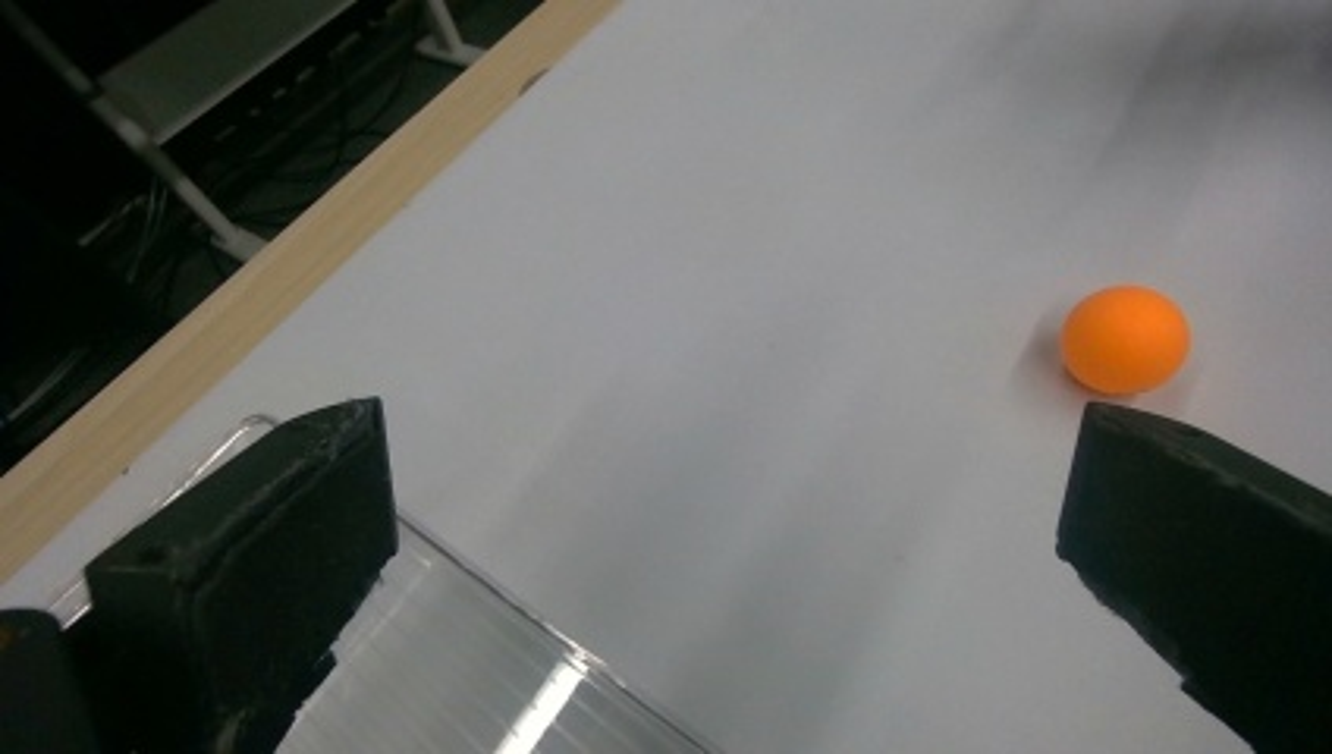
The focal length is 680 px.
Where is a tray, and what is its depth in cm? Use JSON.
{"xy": [469, 661], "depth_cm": 25.4}
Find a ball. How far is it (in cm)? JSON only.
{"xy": [1123, 337], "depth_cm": 24.0}
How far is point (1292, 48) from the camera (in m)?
0.347
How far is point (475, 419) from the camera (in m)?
0.317
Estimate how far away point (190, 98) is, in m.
1.424
